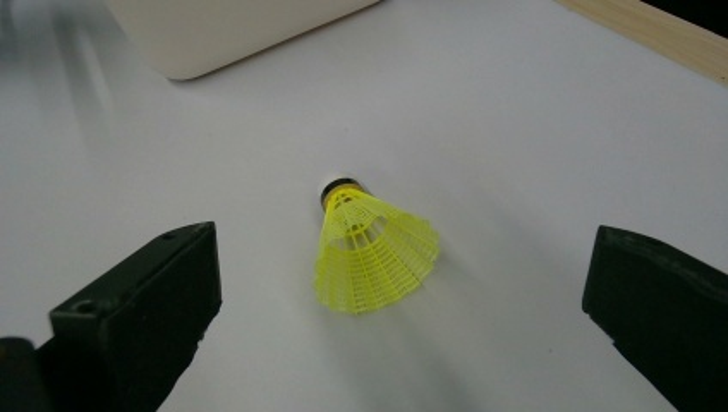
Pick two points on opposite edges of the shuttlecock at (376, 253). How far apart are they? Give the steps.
Actual span: about 6.0 cm
Edge pixels: (371, 312), (382, 200)
Apparent span = sqrt((382 - 371)^2 + (312 - 200)^2) = 113 px
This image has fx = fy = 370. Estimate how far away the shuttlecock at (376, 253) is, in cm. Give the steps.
Distance from the camera = focal length * actual span / apparent span = 370 * 6.0 / 113 = 19.6 cm
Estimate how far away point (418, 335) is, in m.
0.188
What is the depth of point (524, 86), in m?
0.284
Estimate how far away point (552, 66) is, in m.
0.295
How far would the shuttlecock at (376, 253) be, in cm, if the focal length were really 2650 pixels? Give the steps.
Distance from the camera = focal length * actual span / apparent span = 2650 * 6.0 / 113 = 140.7 cm
